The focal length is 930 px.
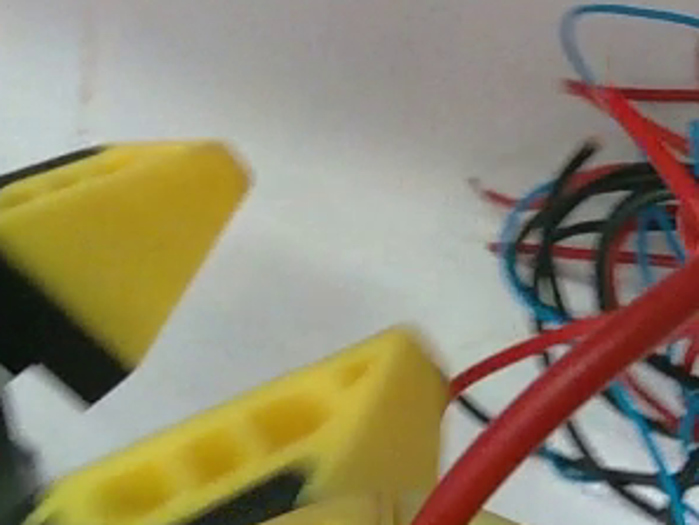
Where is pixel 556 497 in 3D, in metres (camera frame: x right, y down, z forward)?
(0.062, 0.070, 0.277)

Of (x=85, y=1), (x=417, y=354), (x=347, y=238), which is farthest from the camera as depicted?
(x=85, y=1)

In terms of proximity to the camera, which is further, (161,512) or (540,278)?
(540,278)

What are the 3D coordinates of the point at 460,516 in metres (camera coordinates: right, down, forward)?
(0.008, 0.018, 0.065)

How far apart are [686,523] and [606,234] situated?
0.08 metres

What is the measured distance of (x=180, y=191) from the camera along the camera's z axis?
0.753ft

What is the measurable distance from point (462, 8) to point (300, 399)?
6.80 inches

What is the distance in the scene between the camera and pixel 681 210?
0.756 feet

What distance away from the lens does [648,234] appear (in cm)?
24.0

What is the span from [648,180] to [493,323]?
7.1 centimetres

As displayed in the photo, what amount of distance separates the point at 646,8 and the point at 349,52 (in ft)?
0.33

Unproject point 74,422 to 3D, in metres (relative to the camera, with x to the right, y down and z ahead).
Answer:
(-0.123, 0.071, 0.422)

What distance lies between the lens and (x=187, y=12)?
0.35m

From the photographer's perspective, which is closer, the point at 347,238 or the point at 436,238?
the point at 436,238

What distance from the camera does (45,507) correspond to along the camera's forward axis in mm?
132

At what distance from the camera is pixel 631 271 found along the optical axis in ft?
0.82

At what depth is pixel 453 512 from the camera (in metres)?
0.07

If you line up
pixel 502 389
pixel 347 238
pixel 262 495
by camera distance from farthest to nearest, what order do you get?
pixel 347 238 > pixel 502 389 > pixel 262 495

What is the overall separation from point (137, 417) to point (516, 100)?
217mm

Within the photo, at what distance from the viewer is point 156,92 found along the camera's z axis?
0.36 meters

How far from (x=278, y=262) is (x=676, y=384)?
0.487ft

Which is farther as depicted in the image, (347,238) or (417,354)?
(347,238)

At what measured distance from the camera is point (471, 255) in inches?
11.26
